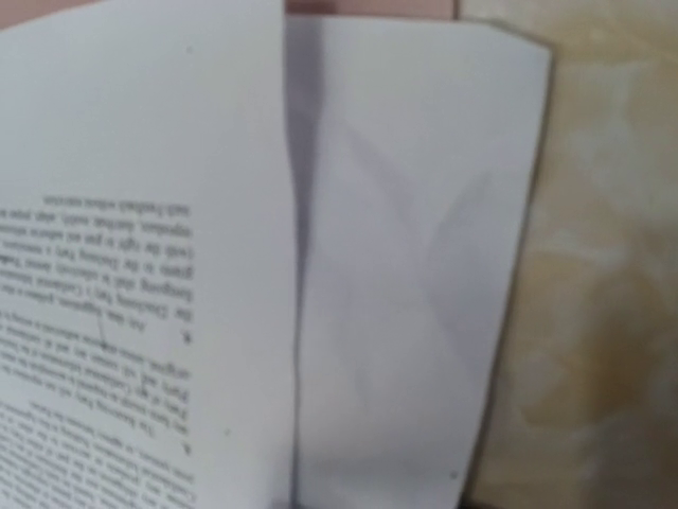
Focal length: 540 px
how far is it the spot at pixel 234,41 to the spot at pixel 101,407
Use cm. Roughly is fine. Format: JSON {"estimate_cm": 9}
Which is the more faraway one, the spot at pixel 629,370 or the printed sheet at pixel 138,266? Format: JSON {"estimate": "printed sheet at pixel 138,266"}
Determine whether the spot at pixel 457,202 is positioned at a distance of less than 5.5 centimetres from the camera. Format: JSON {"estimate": false}
